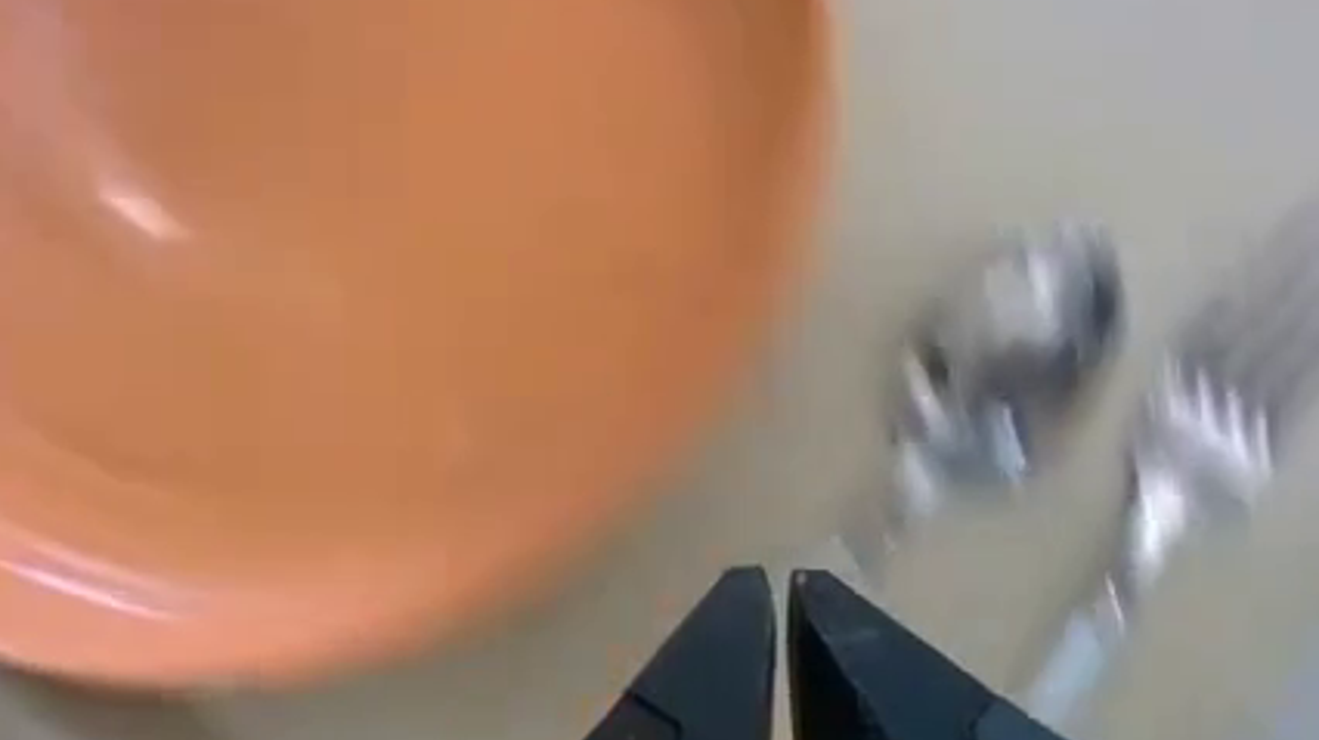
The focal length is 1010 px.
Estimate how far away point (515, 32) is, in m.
0.21
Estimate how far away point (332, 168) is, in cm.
21.8
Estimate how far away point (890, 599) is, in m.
0.21
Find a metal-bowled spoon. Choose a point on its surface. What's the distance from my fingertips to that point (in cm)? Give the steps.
Where the fingertips would meet: pixel (800, 625), depth ≈ 10.9 cm
Metal-bowled spoon: pixel (1010, 339), depth ≈ 21.4 cm
Forward = object depth − fingertip depth = 21.4 − 10.9 = 10.5 cm
Right of the fingertips ≈ 5.5 cm
Down from the fingertips ≈ -4.3 cm
Straight-line distance = √(forward² + right² + down²) = √(10.5² + 5.5² + (-4.3)²) = 12.6 cm
